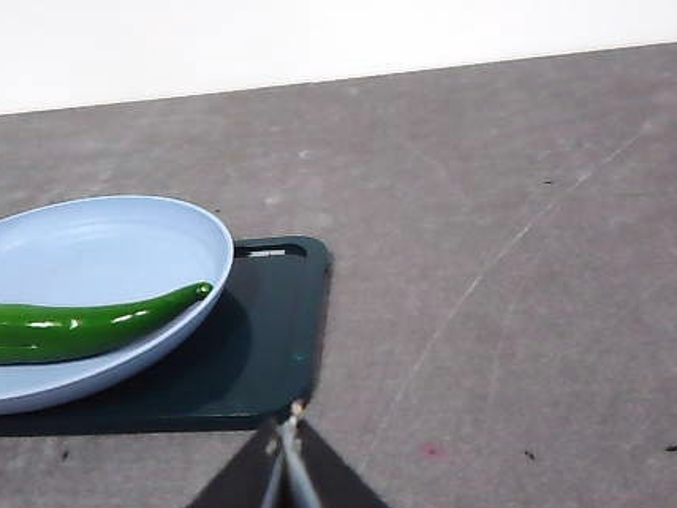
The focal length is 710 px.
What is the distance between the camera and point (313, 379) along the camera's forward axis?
33.2 cm

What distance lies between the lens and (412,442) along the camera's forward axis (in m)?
0.291

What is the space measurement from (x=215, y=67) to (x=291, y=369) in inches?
18.86

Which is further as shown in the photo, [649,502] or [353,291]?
[353,291]

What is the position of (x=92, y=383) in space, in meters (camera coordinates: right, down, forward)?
(-0.108, 0.057, 0.305)

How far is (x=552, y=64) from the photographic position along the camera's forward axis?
2.290 ft

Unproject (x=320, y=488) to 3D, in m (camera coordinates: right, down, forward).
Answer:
(-0.002, 0.033, 0.098)

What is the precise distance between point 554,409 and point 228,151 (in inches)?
14.90

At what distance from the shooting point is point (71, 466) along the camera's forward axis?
29.6 cm

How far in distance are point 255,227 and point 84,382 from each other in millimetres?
194

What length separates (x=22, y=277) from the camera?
41.9cm

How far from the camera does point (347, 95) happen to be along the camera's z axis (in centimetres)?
68.8

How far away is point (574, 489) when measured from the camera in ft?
0.863

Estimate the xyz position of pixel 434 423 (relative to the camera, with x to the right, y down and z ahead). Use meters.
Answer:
(0.040, 0.071, 0.300)

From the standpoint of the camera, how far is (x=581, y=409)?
0.299 meters

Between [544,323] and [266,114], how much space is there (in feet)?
1.288

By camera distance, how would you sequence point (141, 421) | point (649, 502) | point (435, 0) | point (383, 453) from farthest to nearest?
point (435, 0) → point (141, 421) → point (383, 453) → point (649, 502)

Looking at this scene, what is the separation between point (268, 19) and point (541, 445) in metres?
0.543

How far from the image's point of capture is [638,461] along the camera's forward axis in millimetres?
272

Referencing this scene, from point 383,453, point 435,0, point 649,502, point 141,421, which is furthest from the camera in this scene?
point 435,0

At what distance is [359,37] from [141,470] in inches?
20.87

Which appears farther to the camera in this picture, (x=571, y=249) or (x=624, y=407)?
(x=571, y=249)

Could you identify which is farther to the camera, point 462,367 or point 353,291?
point 353,291
